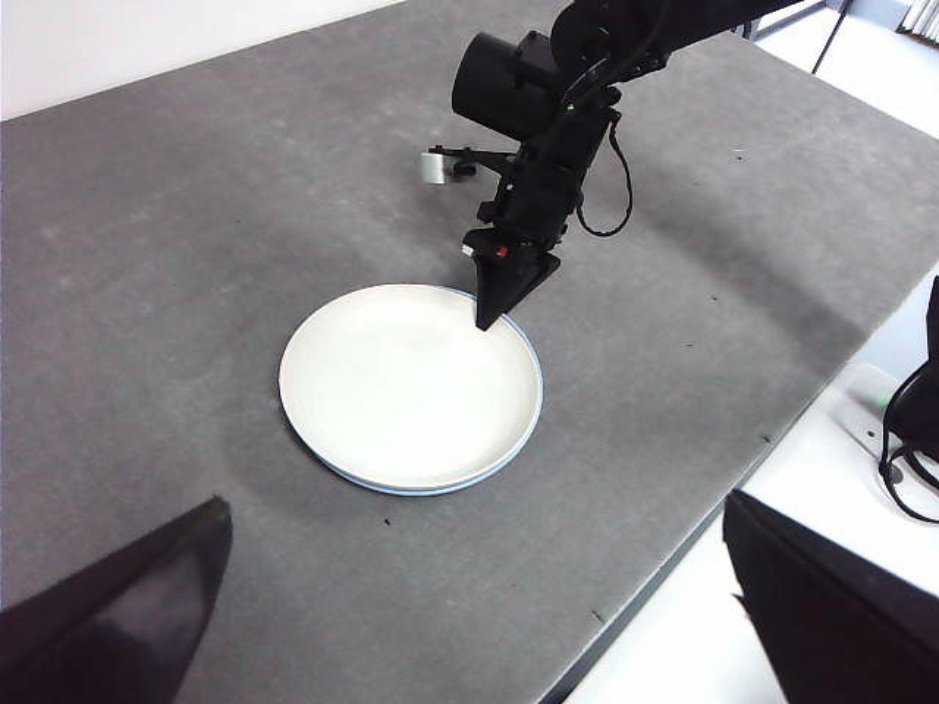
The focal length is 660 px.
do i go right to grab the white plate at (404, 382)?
no
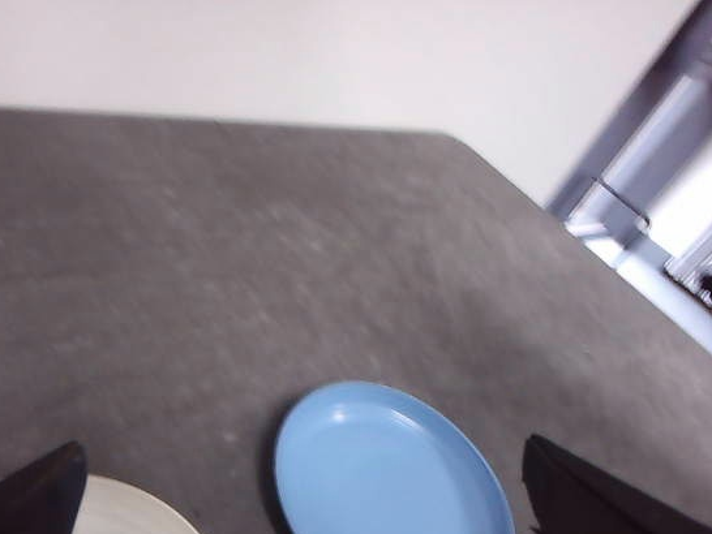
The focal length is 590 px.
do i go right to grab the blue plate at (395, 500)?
yes
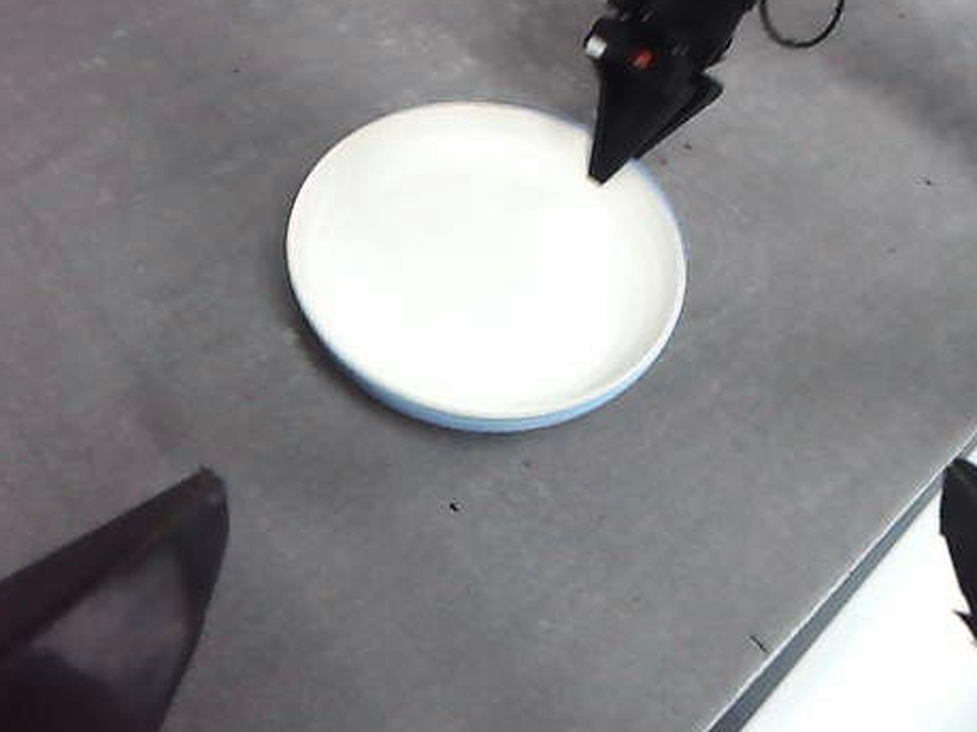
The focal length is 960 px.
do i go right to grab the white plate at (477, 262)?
no
